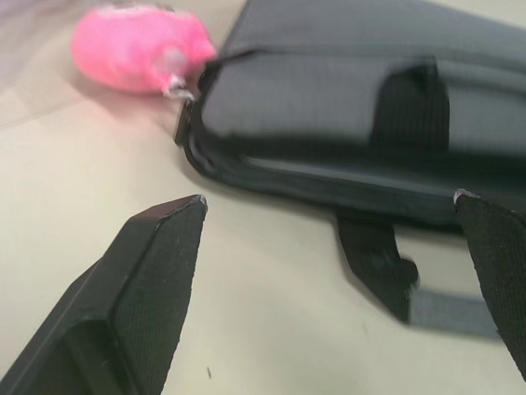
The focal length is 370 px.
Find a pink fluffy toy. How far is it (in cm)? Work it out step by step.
Pixel: (131, 47)
Edges: (73, 40), (214, 57)
Size in the image = √((214 − 73)² + (57 − 40)²) = 142 px
Actual size ≈ 9.4 cm
Distance from the camera = focal length × actual size ÷ size in the image = 370 × 9.4 ÷ 142 = 24.5 cm
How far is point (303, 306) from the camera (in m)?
0.161
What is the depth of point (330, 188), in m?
0.192
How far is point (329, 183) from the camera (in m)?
0.190
